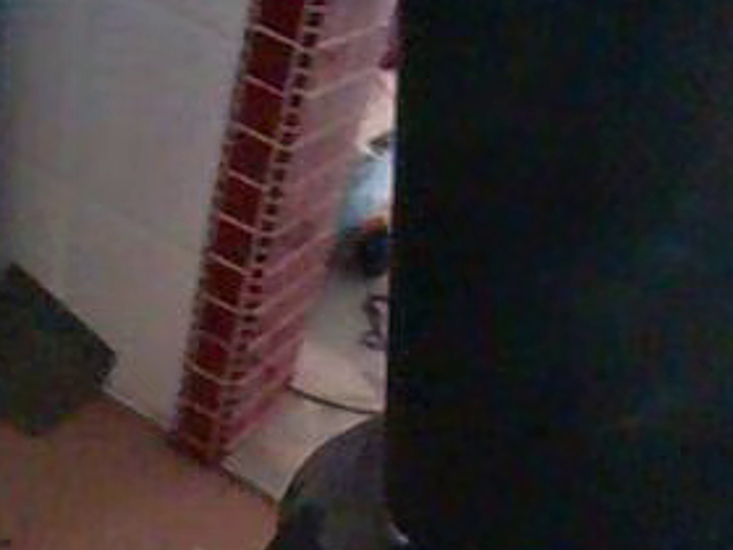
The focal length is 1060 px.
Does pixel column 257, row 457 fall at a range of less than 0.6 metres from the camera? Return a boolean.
False
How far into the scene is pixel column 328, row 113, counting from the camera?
1.071 metres
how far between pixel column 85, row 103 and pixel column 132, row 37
0.101 metres
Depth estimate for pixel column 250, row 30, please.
1.010 metres
